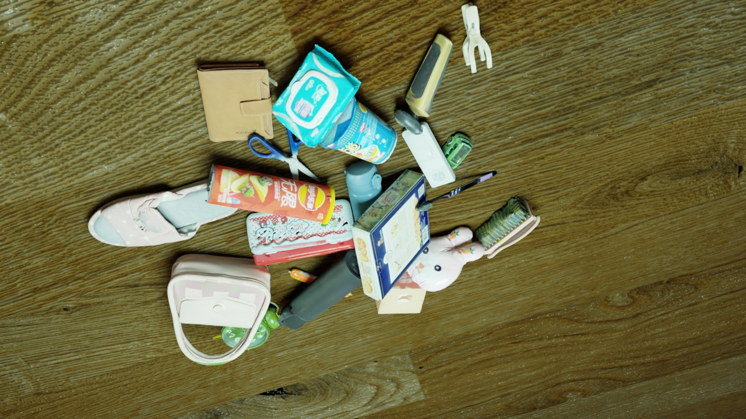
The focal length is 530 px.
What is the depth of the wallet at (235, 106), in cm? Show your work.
Opposite edges: (235, 63), (235, 140)
Physical size across the view ≈ 12.4 cm
Size in the image = 140 − 63 = 77 px
Distance = focal length × physical size / size in the image = 530 × 12.4 / 77 = 85.4 cm
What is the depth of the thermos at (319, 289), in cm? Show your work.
Opposite edges: (280, 324), (356, 259)
Physical size across the view ≈ 20.5 cm
Size in the image = √((356 − 280)² + (324 − 259)²) = 100 px
Distance = focal length × physical size / size in the image = 530 × 20.5 / 100 = 108.7 cm
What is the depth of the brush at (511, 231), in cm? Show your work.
Opposite edges: (487, 258), (539, 216)
Physical size across the view ≈ 13.7 cm
Size in the image = √((539 − 487)² + (258 − 216)²) = 67 px
Distance = focal length × physical size / size in the image = 530 × 13.7 / 67 = 108.4 cm
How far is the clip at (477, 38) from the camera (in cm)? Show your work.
Opposite edges: (467, 3), (487, 68)
Physical size across the view ≈ 10.8 cm
Size in the image = √((487 − 467)² + (68 − 3)²) = 68 px
Distance = focal length × physical size / size in the image = 530 × 10.8 / 68 = 84.2 cm
